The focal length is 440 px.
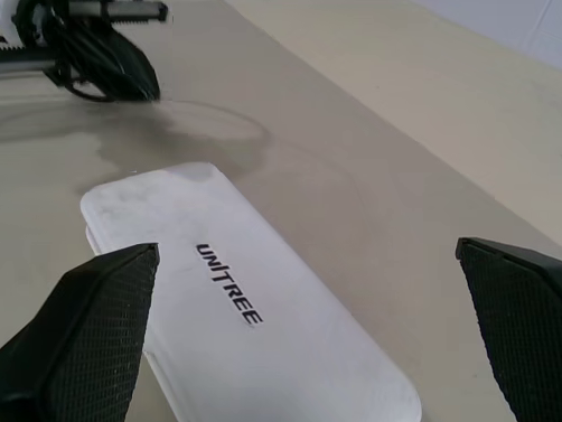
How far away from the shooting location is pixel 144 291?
0.09 m

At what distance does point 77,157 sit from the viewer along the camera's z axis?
33.0 centimetres

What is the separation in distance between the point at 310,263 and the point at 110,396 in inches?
7.89

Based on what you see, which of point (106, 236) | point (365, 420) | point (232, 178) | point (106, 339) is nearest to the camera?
point (106, 339)

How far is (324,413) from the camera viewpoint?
0.17 m

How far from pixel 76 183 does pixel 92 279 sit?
0.26 m

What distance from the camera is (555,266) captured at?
7.5 cm

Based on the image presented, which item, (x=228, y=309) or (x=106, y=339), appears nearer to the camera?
(x=106, y=339)

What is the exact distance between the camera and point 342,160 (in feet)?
1.23

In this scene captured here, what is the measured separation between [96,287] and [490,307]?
75mm

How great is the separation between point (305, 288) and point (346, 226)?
9.2cm

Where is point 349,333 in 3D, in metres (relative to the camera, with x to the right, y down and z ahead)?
(0.032, 0.057, 0.203)

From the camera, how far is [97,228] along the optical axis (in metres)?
0.24

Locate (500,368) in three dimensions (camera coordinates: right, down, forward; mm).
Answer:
(42, 30, 83)

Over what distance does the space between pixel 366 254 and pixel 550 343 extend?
0.21 m

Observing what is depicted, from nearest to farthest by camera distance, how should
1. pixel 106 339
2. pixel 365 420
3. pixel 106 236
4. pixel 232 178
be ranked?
1. pixel 106 339
2. pixel 365 420
3. pixel 106 236
4. pixel 232 178

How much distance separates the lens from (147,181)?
274 millimetres

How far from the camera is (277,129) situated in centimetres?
40.4

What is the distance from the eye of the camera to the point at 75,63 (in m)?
0.26

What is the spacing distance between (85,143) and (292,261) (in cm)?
21.1

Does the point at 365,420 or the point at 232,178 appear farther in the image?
the point at 232,178

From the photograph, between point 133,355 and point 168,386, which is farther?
point 168,386

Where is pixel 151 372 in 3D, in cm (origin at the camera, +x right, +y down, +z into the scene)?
(-6.0, 7.6, 20.1)
